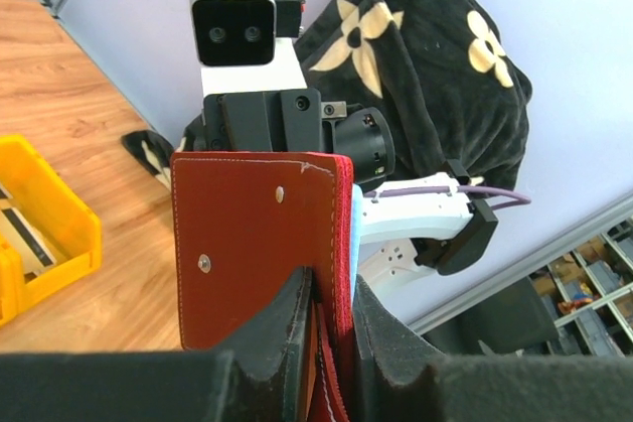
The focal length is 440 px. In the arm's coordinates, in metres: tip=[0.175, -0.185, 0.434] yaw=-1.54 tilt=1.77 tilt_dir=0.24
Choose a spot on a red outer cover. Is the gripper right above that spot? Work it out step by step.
Red outer cover: at (254, 240)
Going straight down, the gripper lands: below the picture
Error right in the picture ≈ -0.025 m
Error up in the picture ≈ 0.008 m
Picture right, in the arm's axes = (cos(yaw), sin(yaw)) = (cos(-1.54), sin(-1.54)) = (0.031, -1.000)
Picture up, in the arm's axes = (-sin(yaw), cos(yaw)) = (1.000, 0.031)
Move = error right × picture right + error up × picture up = -0.025 × (0.031, -1.000) + 0.008 × (1.000, 0.031) = (0.007, 0.025) m
Target = tip + move = (0.175, -0.185) + (0.007, 0.025) = (0.182, -0.160) m
Distance to move = √(0.007² + 0.025²) = 0.026 m
Lined up (within 0.02 m)? 0.026 ≥ 0.02, so no
